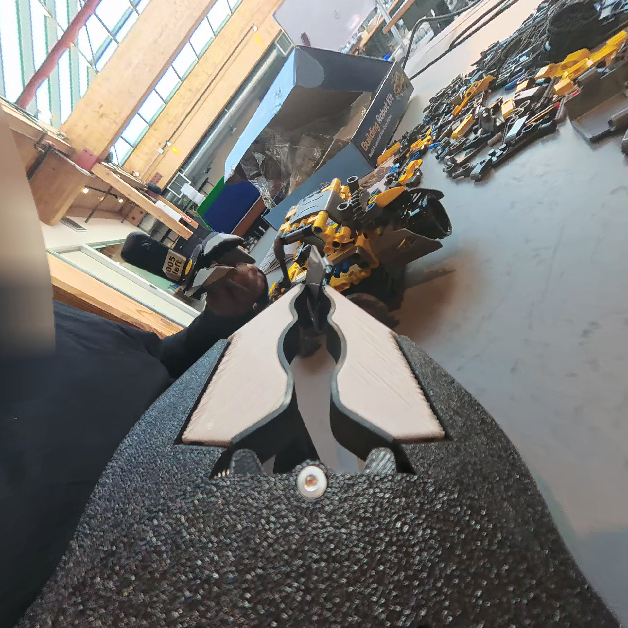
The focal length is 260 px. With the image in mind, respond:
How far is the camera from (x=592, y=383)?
9.5 centimetres

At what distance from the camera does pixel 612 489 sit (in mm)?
79

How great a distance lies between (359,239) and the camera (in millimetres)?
178

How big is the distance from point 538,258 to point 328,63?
1.374 ft

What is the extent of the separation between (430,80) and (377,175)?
247 millimetres

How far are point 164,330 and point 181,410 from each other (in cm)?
102.4

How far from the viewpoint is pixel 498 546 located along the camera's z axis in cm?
4.4

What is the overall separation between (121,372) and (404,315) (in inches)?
13.25

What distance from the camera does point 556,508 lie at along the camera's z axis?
8.5cm

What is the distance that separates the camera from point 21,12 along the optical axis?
3522 mm

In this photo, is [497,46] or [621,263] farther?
[497,46]

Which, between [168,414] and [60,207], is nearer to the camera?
[168,414]

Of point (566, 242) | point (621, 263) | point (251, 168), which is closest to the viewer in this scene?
point (621, 263)

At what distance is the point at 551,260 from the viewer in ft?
0.430

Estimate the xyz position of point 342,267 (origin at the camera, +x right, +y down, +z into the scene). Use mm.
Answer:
(19, -31, 177)

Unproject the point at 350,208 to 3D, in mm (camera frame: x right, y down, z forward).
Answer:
(24, -68, 168)

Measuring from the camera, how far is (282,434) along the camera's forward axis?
72 millimetres
